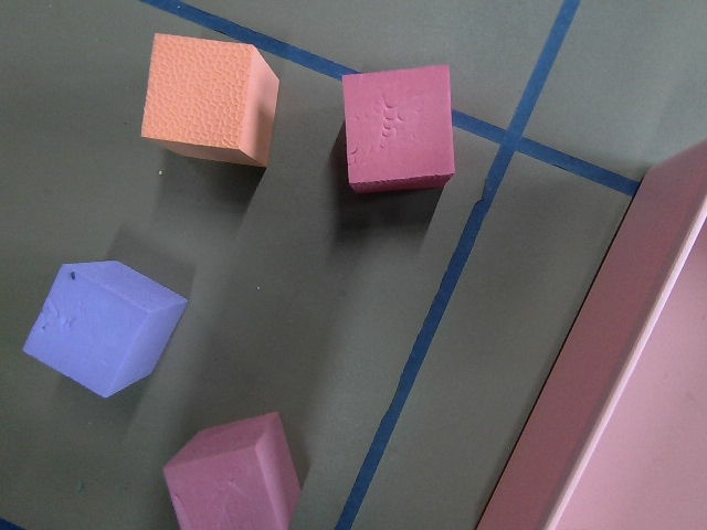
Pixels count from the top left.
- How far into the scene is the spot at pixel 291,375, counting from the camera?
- 35.3 centimetres
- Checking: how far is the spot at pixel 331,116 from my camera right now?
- 34.4 centimetres
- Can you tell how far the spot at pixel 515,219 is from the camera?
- 33.7 centimetres
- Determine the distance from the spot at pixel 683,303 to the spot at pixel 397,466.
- 21.6 centimetres
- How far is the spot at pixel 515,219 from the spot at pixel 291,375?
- 18.5 centimetres
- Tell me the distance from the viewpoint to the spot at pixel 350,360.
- 34.9 centimetres
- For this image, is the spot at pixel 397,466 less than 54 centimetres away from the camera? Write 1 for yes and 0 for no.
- 1
